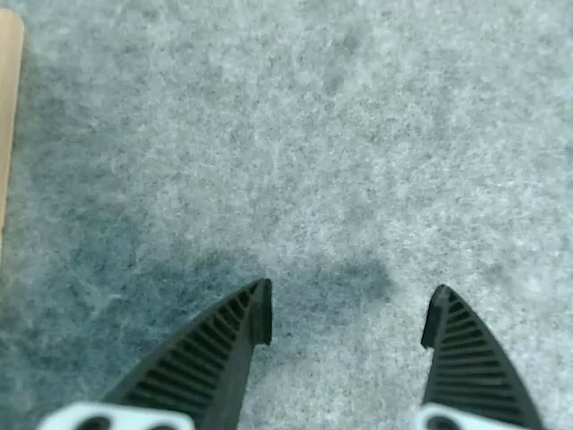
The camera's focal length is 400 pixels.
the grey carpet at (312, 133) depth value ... 15.4 cm
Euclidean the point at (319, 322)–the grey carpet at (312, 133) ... 7.0 cm
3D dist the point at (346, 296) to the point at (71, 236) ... 10.0 cm
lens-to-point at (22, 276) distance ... 14.1 cm
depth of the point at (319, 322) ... 14.1 cm
